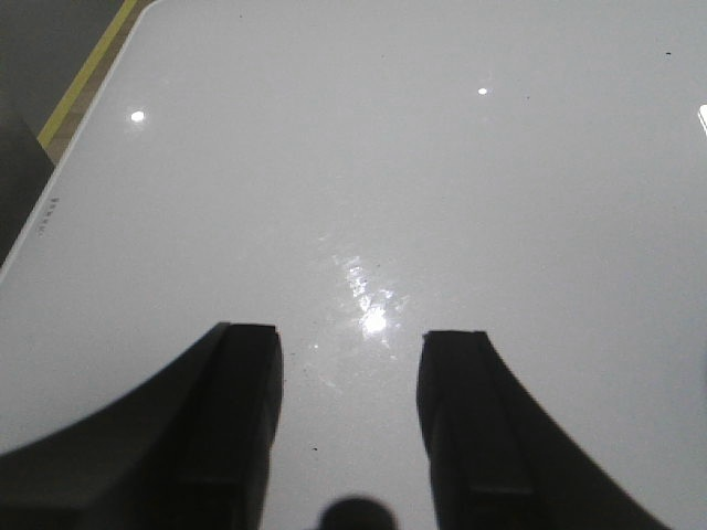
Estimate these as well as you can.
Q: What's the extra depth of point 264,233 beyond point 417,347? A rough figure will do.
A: around 83mm
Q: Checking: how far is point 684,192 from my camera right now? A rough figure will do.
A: around 459mm
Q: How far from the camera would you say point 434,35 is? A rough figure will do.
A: around 642mm
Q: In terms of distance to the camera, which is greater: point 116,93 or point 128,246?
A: point 116,93
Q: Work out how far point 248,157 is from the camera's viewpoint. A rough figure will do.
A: around 539mm
